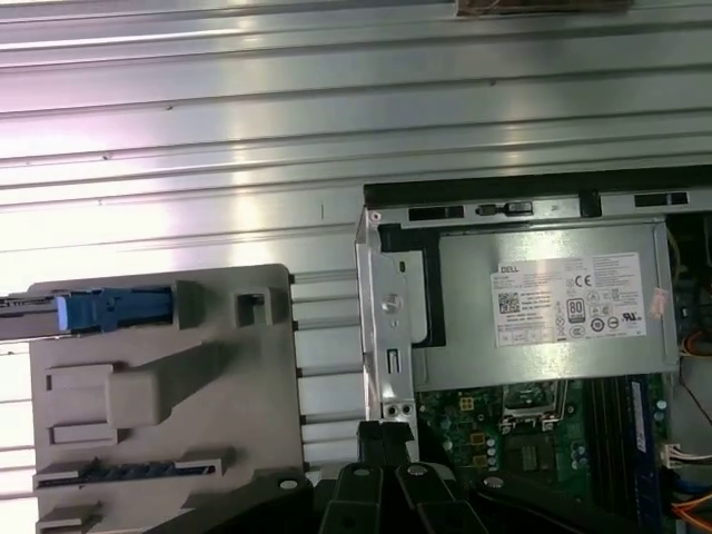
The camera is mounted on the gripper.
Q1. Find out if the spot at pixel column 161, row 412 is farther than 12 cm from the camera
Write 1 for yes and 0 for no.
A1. 1

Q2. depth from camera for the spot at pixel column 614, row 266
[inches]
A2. approx. 8.8 in

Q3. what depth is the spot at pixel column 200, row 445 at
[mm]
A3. approx. 360 mm

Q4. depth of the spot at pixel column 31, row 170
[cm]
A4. approx. 37.5 cm

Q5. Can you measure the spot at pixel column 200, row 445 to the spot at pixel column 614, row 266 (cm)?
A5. approx. 32.7 cm

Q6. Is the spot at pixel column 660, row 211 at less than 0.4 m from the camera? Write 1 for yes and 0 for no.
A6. 1

